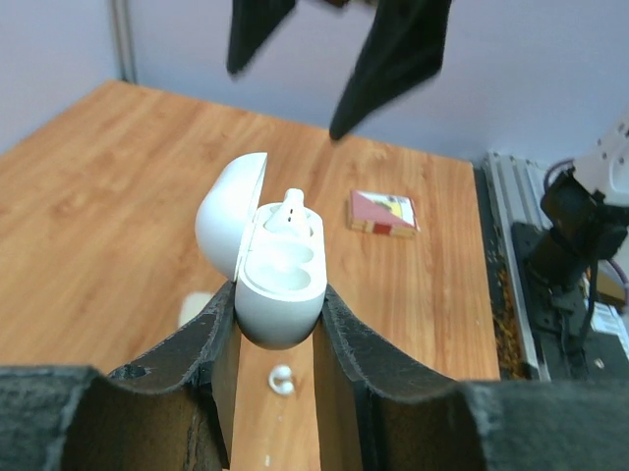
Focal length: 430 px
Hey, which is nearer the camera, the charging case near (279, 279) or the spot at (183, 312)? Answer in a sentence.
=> The nearer to the camera, of the charging case near (279, 279) and the spot at (183, 312), is the charging case near (279, 279).
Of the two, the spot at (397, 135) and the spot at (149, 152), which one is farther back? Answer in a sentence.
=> In this photo, of the spot at (397, 135) and the spot at (149, 152), the more distant one is the spot at (397, 135).
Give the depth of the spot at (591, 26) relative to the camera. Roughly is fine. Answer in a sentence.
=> In this image, the depth of the spot at (591, 26) is roughly 669 millimeters.
